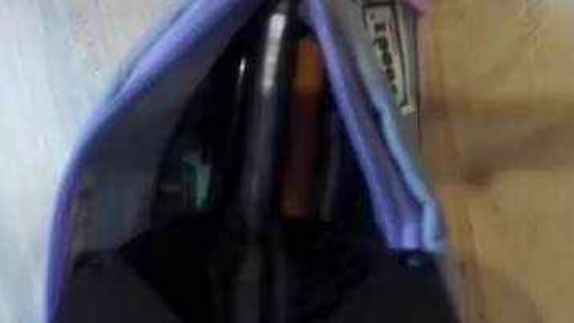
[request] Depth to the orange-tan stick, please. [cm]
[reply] 18.4
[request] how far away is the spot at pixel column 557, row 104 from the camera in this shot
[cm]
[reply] 24.3
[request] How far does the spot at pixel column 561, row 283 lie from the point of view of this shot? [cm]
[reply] 25.0
